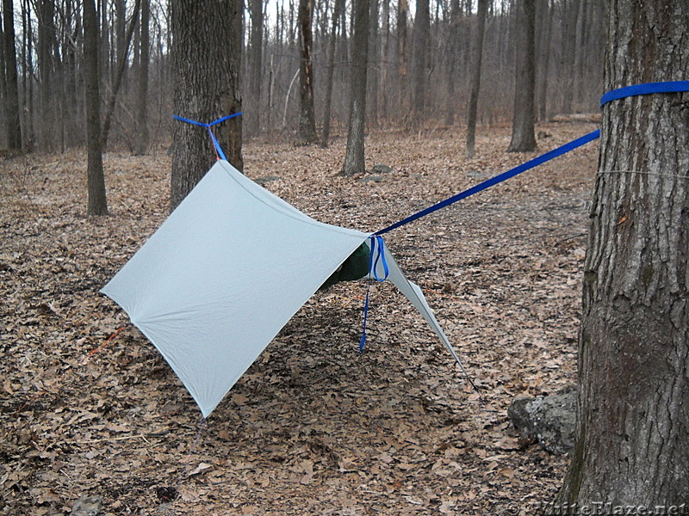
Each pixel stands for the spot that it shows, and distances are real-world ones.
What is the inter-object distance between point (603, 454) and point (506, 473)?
3.68 ft

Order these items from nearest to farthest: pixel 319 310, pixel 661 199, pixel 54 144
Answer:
pixel 661 199
pixel 319 310
pixel 54 144

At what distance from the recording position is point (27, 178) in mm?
14695

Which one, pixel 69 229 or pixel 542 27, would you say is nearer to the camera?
pixel 69 229

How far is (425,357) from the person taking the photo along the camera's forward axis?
5281 millimetres

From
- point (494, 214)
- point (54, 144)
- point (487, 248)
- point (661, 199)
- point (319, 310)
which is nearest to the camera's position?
point (661, 199)

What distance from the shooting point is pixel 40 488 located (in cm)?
355

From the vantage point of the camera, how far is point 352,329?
5.80 m

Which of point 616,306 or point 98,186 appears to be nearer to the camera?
point 616,306

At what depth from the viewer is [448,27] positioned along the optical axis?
28.3m

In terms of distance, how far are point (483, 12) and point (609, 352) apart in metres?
12.9

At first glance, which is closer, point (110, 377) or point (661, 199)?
point (661, 199)

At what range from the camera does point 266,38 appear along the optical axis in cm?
2698

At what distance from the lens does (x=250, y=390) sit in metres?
4.80

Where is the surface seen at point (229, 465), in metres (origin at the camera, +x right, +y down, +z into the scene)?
(-0.71, 1.28, 3.83)

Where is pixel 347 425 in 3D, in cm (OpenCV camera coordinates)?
(2, 115, 429)

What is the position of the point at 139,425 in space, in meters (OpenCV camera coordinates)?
(-1.41, 1.16, 4.31)

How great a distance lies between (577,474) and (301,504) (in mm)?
1511

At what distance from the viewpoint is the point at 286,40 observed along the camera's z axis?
111 feet

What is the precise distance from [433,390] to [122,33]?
2131 centimetres

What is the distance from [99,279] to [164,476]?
405cm

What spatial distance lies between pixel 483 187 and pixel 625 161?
3.17 ft

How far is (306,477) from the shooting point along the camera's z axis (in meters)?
3.70
